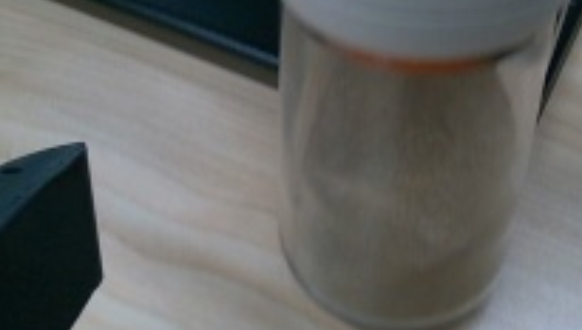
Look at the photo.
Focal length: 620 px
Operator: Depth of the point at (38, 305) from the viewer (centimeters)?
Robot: 8 cm
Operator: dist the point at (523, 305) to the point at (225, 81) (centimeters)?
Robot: 13 cm
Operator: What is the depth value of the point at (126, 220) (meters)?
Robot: 0.20 m
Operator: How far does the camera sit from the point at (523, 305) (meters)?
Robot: 0.18 m
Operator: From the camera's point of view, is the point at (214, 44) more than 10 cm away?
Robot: yes
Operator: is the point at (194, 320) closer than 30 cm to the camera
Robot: yes
